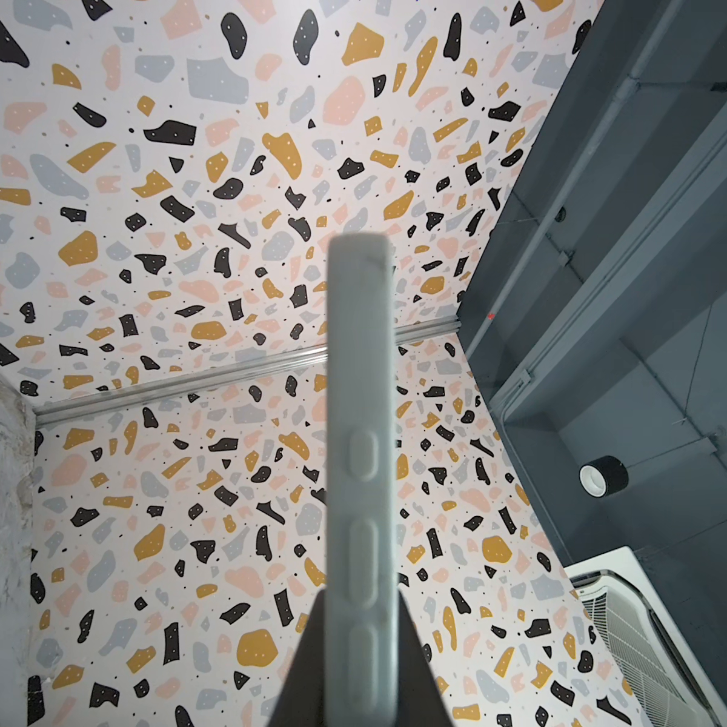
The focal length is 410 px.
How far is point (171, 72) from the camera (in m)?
0.45
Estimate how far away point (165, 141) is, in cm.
50.2
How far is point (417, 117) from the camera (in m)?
0.60
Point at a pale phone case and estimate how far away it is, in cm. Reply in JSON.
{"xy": [359, 523], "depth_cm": 6.3}
